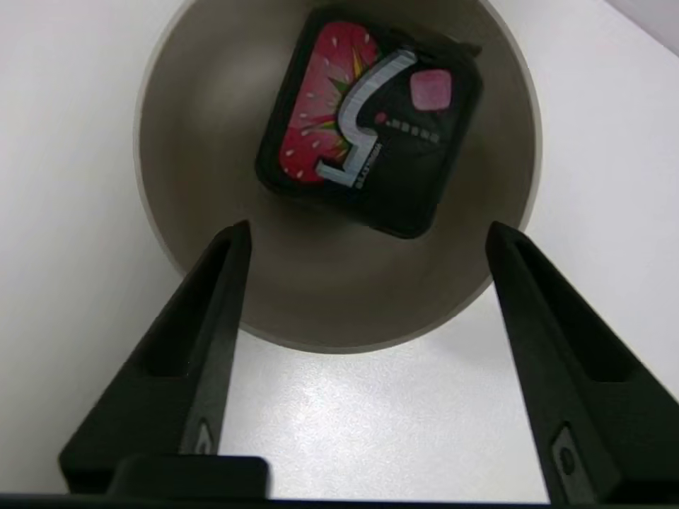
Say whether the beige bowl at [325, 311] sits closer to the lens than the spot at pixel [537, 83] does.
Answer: Yes.
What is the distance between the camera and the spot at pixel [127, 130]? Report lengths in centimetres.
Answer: The depth is 18.5 cm.
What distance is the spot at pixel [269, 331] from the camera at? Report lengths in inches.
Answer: Estimated at 5.5 in.
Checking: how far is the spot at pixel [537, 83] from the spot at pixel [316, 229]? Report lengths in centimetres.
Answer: Estimated: 12.1 cm.
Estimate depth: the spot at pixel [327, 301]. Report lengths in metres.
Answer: Roughly 0.169 m from the viewpoint.
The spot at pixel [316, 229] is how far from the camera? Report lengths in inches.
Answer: That's 7.5 in.
